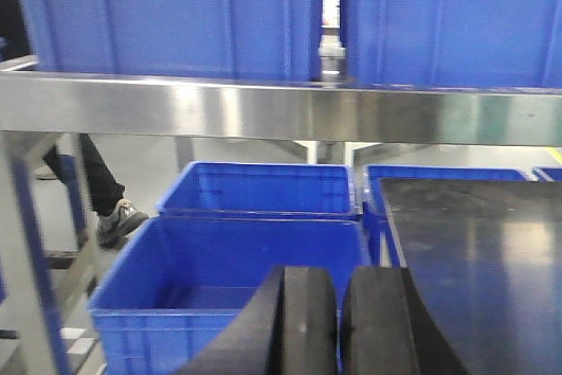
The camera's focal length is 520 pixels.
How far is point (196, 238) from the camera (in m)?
0.995
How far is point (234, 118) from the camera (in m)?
0.582
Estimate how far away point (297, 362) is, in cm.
9.0
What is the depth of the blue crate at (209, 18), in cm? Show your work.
True span ≈ 32.4 cm
Edge pixels: (26, 18), (320, 18)
Apparent span = 320 − 26 = 294 px
Distance from the camera = focal length × true span / apparent span = 520 × 32.4 / 294 = 57.3 cm
